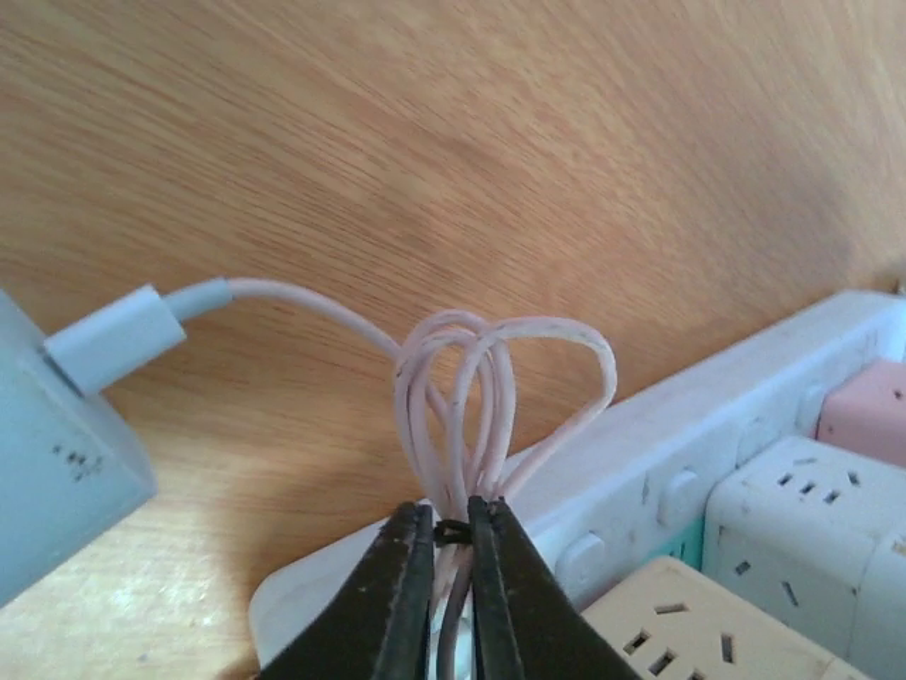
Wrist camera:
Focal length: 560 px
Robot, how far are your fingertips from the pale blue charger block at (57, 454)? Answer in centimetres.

5.9 cm

